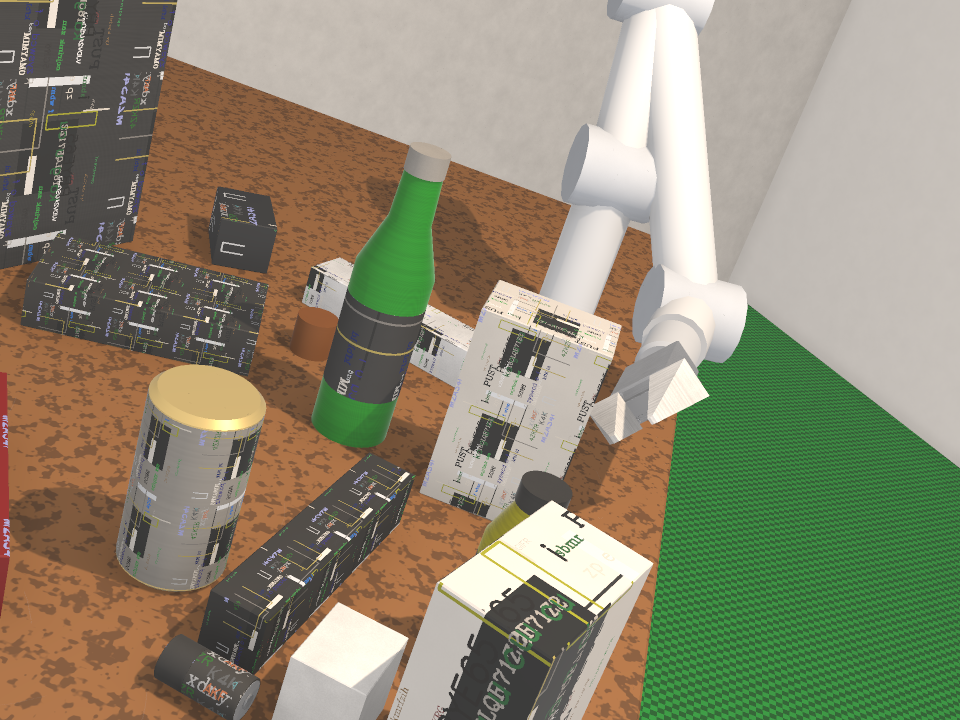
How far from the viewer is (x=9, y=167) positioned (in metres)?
0.911

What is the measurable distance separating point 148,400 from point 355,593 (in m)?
0.187

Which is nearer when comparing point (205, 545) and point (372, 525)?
point (205, 545)

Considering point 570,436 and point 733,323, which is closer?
point 570,436

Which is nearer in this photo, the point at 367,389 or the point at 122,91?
the point at 367,389

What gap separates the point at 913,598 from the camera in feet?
9.360

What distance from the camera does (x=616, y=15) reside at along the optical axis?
1.025 meters

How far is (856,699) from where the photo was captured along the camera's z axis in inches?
95.21

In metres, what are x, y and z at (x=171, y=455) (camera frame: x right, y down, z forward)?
(-0.169, 0.052, 0.636)

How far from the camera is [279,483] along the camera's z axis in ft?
2.659

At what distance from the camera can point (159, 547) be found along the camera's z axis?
2.174 feet

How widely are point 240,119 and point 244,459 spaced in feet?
3.000

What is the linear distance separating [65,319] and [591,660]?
0.531 m

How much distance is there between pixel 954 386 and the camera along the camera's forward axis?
3668 mm

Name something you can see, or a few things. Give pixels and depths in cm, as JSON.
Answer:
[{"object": "bottle", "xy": [383, 310], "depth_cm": 82.9}]

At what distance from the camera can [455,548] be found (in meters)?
0.806

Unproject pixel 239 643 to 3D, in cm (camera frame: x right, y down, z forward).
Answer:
(-13.2, 15.5, 63.6)

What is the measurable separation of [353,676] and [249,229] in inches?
22.84
